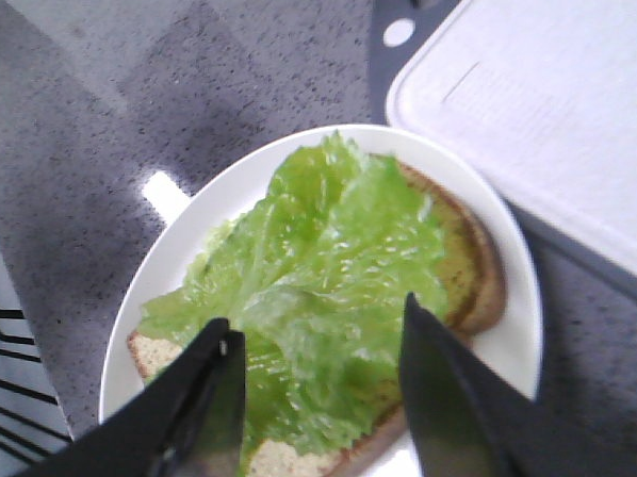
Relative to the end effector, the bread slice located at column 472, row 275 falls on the right.
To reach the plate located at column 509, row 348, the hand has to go right.
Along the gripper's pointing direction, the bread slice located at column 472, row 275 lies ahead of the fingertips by 5.2 centimeters.
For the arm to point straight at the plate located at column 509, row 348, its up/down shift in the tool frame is 3.0 centimeters down.
